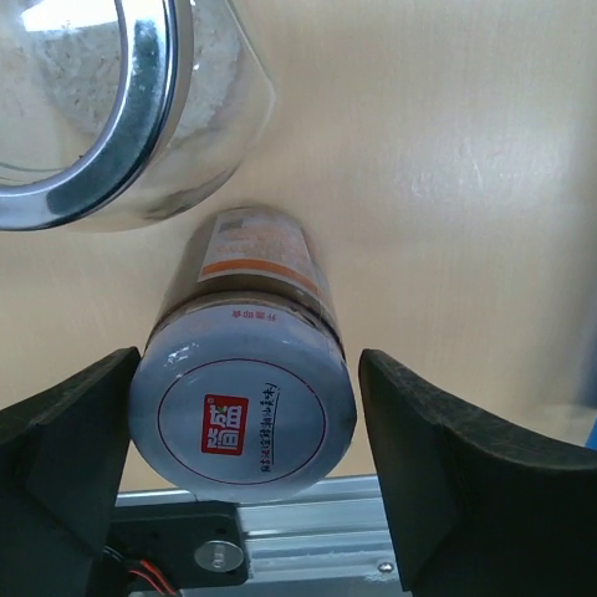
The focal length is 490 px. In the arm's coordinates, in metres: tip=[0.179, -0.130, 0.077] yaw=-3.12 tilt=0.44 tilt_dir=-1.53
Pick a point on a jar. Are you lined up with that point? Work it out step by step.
Jar: at (244, 407)
Spot straight below the gripper: (249, 358)
Offset right in the picture ≈ 0.000 m
Offset up in the picture ≈ 0.001 m
Picture right, in the arm's axes = (cos(yaw), sin(yaw)) = (cos(-3.12), sin(-3.12)) = (-1.000, -0.022)
Picture up, in the arm's axes = (-sin(yaw), cos(yaw)) = (0.022, -1.000)
Move = offset right × picture right + offset up × picture up = 0.000 × (-1.000, -0.022) + 0.001 × (0.022, -1.000) = (0.000, -0.001) m
Target = tip + move = (0.179, -0.130) + (0.000, -0.001) = (0.179, -0.131) m
Distance to move = √(0.000² + (-0.001)²) = 0.001 m
Lined up (within 0.02 m)? 0.001 < 0.02, so yes
